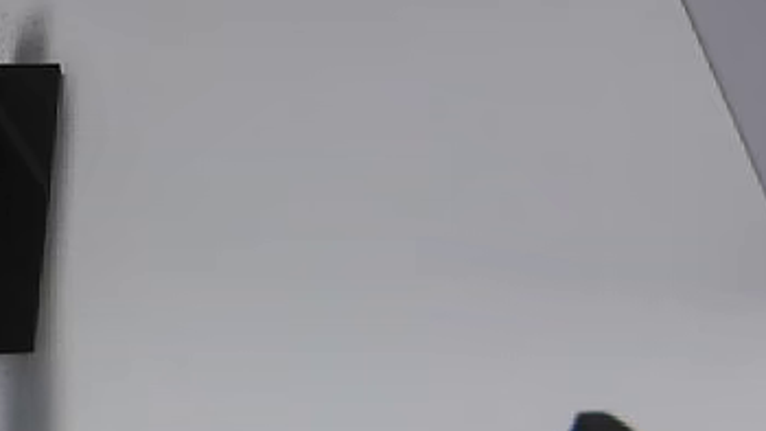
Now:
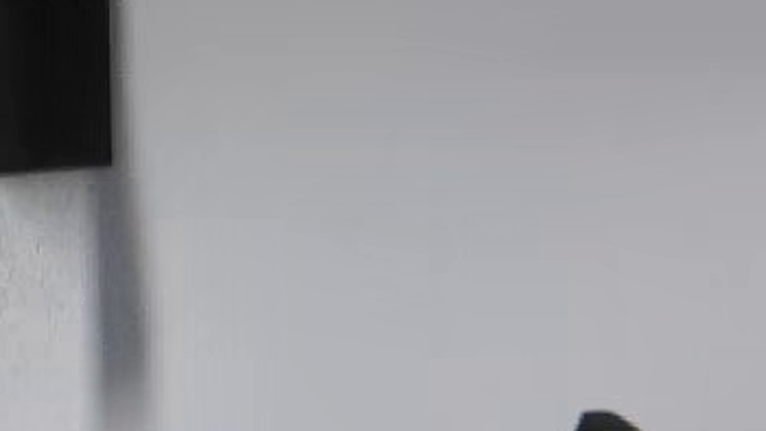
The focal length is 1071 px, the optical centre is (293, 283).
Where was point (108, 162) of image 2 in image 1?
[29, 349]
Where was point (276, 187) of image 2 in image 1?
[198, 379]
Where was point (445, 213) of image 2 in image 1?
[364, 410]
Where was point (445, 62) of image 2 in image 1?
[365, 278]
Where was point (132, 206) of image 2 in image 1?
[50, 391]
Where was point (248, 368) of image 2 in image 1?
out of view
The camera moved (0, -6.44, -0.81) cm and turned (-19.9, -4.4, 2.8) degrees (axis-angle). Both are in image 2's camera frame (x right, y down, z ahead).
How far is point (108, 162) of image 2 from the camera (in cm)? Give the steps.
Same point in image 1: (29, 349)
Lens distortion: small
Corrected for the turn = (29, 349) rotated by (19.9, 4.4, -2.8) degrees = (102, -18)
Parallax in y = -18 − 162 = -180 px
Pixels from centre = -18 − 283 = -301 px
Depth = (focal length × move down − pixels from centre × move ahead) / parallax = (1071 × (-6.44) − (-301) × (-0.81)) / (-180) = (-6897.24 − 243.81) / (-180) = -7141.05 / (-180) = 39.7 cm
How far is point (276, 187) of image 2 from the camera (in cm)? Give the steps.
Same point in image 1: (198, 379)
Lens distortion: small
Corrected for the turn = (198, 379) rotated by (19.9, 4.4, -2.8) degrees = (275, 3)
Parallax in y = 3 − 187 = -184 px
Pixels from centre = 3 − 283 = -280 px
Depth = (focal length × move down − pixels from centre × move ahead) / parallax = (1071 × (-6.44) − (-280) × (-0.81)) / (-184) = (-6897.24 − 226.8) / (-184) = -7124.04 / (-184) = 38.7 cm
